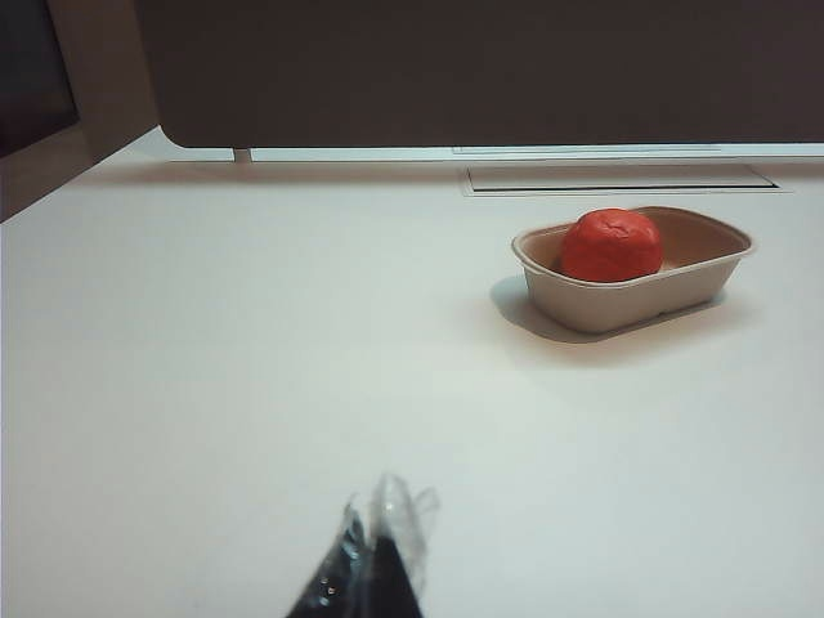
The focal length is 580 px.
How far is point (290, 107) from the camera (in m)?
0.79
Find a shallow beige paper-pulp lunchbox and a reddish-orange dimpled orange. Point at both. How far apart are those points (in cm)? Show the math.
Shallow beige paper-pulp lunchbox: at (644, 298), depth: about 41.6 cm
Reddish-orange dimpled orange: at (612, 246), depth: about 42.5 cm
Difference in the image plane: about 4.3 cm
Depth difference = 42.5 - 41.6 = 0.9 cm
Distance = sqrt(difference in the image plane^2 + depth difference^2) = sqrt(4.3^2 + 0.9^2) = 4.4 cm
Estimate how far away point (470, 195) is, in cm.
71.1
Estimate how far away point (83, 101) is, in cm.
189.7
